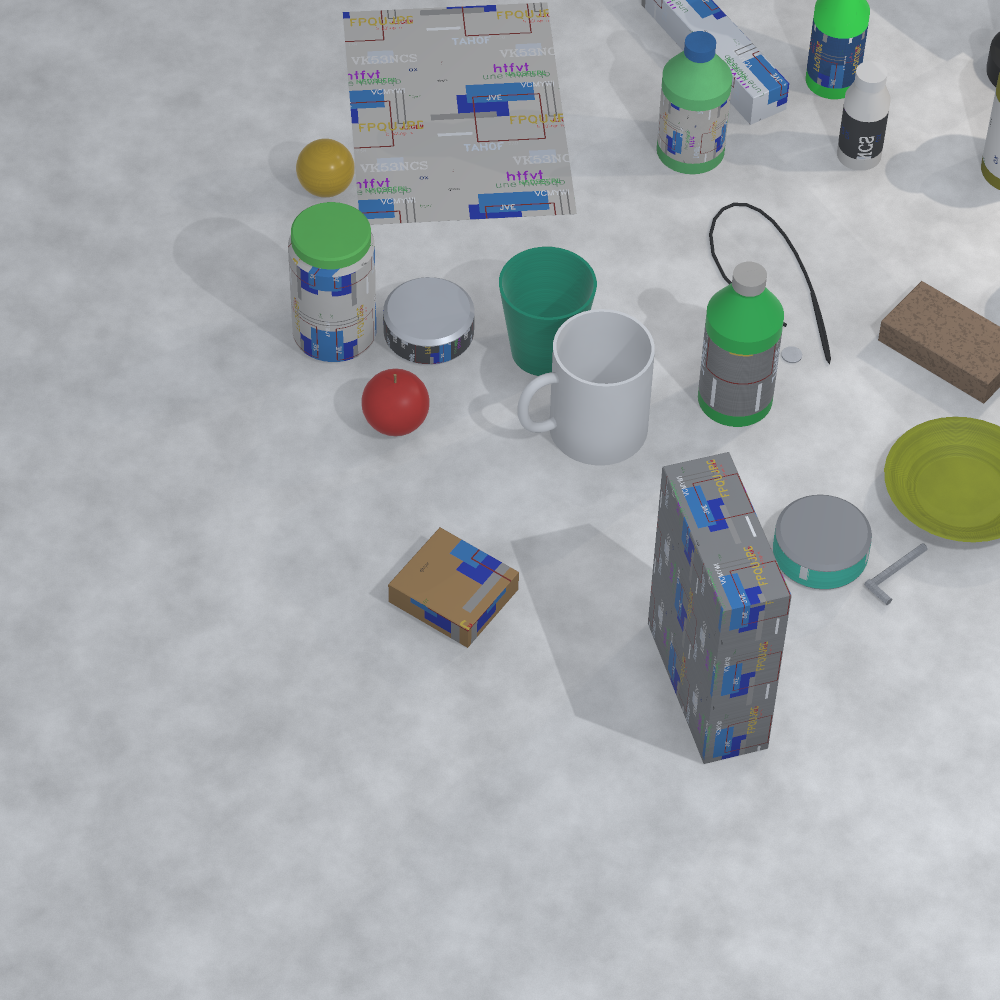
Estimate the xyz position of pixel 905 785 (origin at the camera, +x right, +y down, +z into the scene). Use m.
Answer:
(0.341, 0.240, 2.626)

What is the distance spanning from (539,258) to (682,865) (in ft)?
2.011

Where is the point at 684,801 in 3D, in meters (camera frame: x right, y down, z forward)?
(0.154, 0.252, 2.613)

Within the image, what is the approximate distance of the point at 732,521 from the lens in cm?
251.6

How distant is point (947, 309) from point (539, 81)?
19.63 inches

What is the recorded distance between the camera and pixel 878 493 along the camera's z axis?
2.818 meters

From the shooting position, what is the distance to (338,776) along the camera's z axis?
262.2 centimetres

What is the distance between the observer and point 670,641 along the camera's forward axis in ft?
8.712

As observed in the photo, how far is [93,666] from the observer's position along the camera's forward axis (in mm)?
2687

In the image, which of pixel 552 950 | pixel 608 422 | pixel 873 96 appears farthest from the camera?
pixel 873 96

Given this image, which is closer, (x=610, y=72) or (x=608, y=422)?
(x=608, y=422)

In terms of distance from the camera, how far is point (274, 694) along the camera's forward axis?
267.2 centimetres

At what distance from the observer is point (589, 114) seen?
310.6cm

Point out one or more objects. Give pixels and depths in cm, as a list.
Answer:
- jar [332,282]: 280.7 cm
- coin [791,354]: 291.5 cm

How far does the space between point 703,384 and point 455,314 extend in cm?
24.1

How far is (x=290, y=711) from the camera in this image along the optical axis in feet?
8.732

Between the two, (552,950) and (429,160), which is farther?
(429,160)

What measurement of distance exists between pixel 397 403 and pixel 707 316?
0.288 metres
